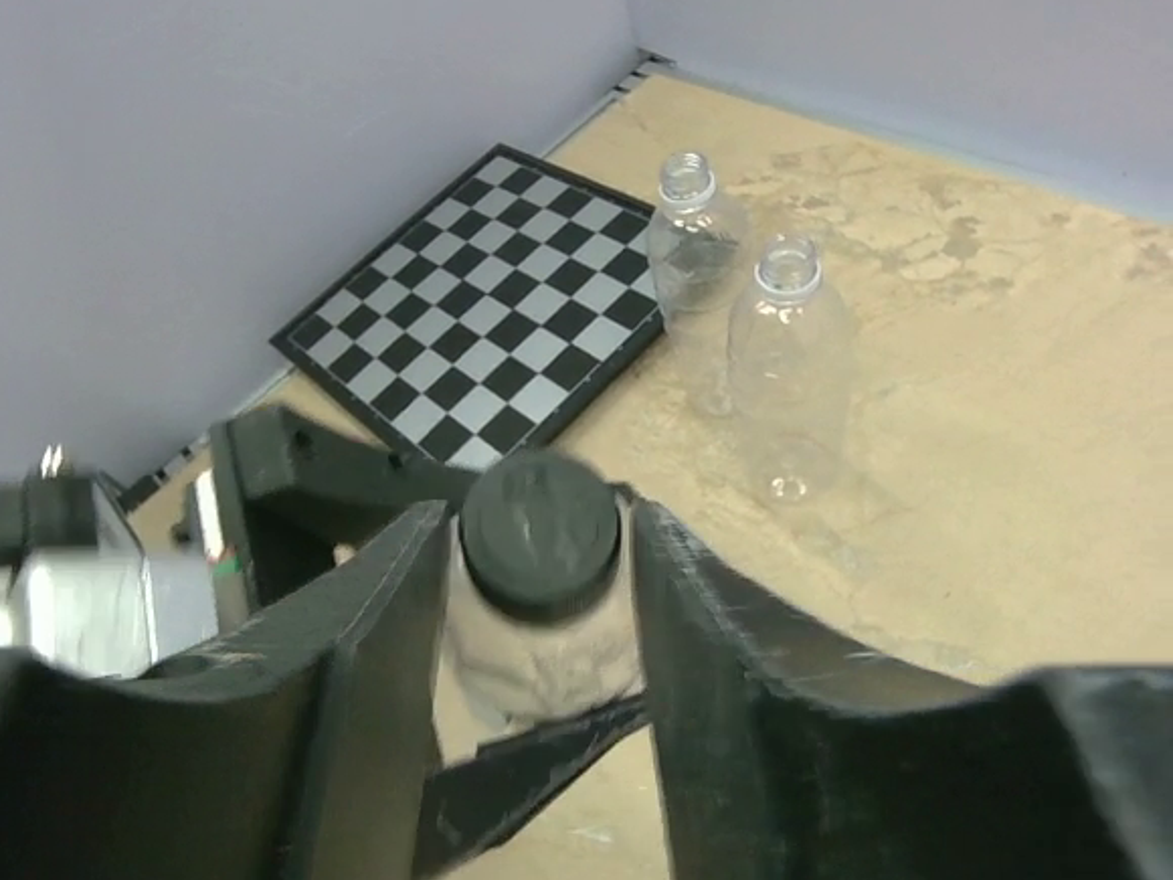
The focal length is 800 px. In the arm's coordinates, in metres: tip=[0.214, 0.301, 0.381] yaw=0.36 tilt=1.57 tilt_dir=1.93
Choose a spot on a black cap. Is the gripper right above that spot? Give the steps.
Black cap: at (536, 520)
Where the gripper would land: (534, 518)
Error right in the picture ~ 0.002 m
Error up in the picture ~ -0.005 m
Picture right, in the arm's axes = (cos(yaw), sin(yaw)) = (cos(0.36), sin(0.36)) = (0.936, 0.352)
Picture up, in the arm's axes = (-sin(yaw), cos(yaw)) = (-0.352, 0.936)
Move = error right * picture right + error up * picture up = 0.002 * (0.936, 0.352) + (-0.005) * (-0.352, 0.936) = (0.004, -0.004) m
Target = tip + move = (0.214, 0.301) + (0.004, -0.004) = (0.218, 0.297) m
Distance to move = sqrt(0.004**2 + (-0.004)**2) = 0.006 m
Lined up (within 0.02 m)? 0.006 < 0.02, so yes
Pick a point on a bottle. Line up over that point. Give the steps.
Bottle: at (793, 324)
Where the gripper would land: (534, 518)
Error right in the picture ~ 0.079 m
Error up in the picture ~ 0.211 m
Picture right, in the arm's axes = (cos(yaw), sin(yaw)) = (cos(0.36), sin(0.36)) = (0.936, 0.352)
Picture up, in the arm's axes = (-sin(yaw), cos(yaw)) = (-0.352, 0.936)
Move = error right * picture right + error up * picture up = 0.079 * (0.936, 0.352) + 0.211 * (-0.352, 0.936) = (0.000, 0.225) m
Target = tip + move = (0.214, 0.301) + (0.000, 0.225) = (0.214, 0.526) m
Distance to move = sqrt(0.000**2 + 0.225**2) = 0.225 m
Lined up to begin with (within 0.02 m)? 0.225 >= 0.02, so no
